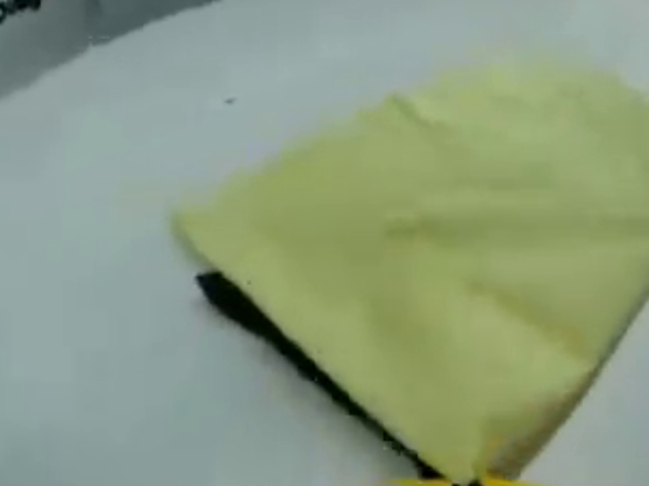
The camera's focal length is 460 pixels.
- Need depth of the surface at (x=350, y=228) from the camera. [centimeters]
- about 23.7 cm
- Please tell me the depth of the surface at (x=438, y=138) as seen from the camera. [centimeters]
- about 30.0 cm
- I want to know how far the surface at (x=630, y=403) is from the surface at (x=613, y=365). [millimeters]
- about 20 mm
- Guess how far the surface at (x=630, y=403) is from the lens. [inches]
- about 5.7 in
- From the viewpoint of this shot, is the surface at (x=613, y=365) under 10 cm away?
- nope
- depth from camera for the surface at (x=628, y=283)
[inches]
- about 7.4 in
